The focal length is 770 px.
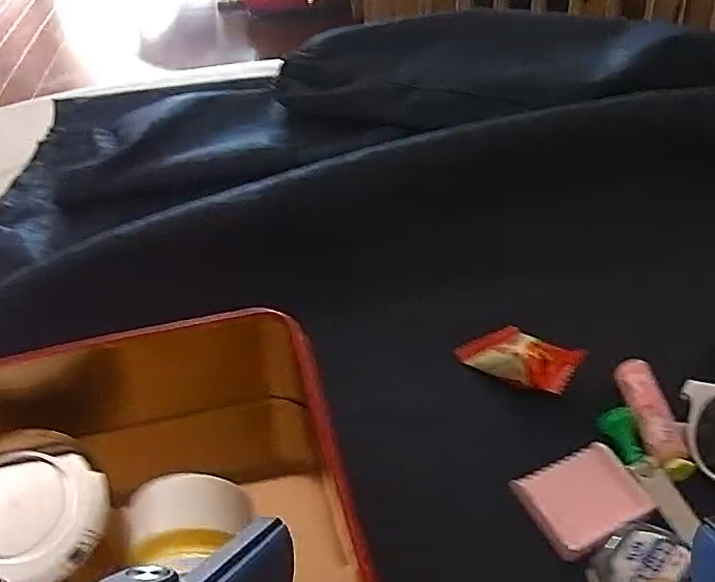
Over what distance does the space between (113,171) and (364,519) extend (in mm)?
273

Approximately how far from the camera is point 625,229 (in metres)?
0.414

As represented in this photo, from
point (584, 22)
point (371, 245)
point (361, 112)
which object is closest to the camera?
point (371, 245)

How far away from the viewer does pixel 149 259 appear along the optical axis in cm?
37.9

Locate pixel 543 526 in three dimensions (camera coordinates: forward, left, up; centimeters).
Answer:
(28.4, -7.1, -9.1)

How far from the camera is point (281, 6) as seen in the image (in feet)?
7.965

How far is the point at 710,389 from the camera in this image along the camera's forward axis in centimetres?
30.7

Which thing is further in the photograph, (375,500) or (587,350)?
(587,350)

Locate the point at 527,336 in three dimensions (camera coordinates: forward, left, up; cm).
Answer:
(36.4, -8.1, -2.1)

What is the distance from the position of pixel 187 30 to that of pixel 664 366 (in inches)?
102.03

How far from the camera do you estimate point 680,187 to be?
42.9 centimetres

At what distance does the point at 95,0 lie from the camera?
9.647 ft

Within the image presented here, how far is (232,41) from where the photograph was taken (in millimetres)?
2524

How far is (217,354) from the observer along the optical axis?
0.303 m

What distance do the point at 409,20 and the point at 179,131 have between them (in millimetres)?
175

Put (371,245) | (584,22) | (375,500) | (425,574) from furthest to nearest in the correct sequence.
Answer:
(584,22), (371,245), (375,500), (425,574)

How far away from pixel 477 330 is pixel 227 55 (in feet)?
7.428

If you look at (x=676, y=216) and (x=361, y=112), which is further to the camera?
(x=361, y=112)

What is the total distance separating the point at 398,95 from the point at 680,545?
32.7cm

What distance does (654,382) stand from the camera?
1.058ft

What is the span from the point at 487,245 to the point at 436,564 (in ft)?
0.595

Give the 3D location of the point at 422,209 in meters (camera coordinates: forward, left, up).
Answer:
(0.404, -0.033, 0.042)

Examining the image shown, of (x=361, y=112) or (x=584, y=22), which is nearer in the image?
(x=361, y=112)
